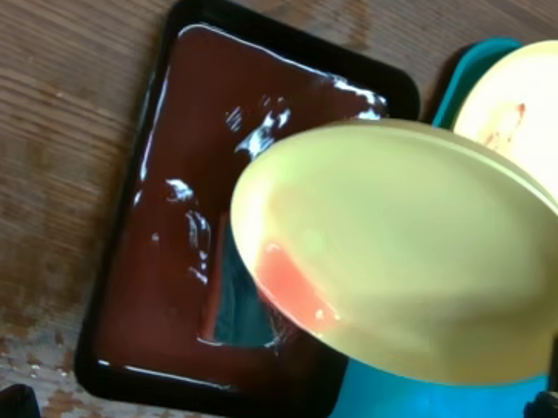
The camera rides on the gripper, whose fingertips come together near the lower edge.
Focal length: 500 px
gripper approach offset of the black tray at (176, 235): 9.9 in.
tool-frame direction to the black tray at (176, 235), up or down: Down.
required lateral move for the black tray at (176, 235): Left.
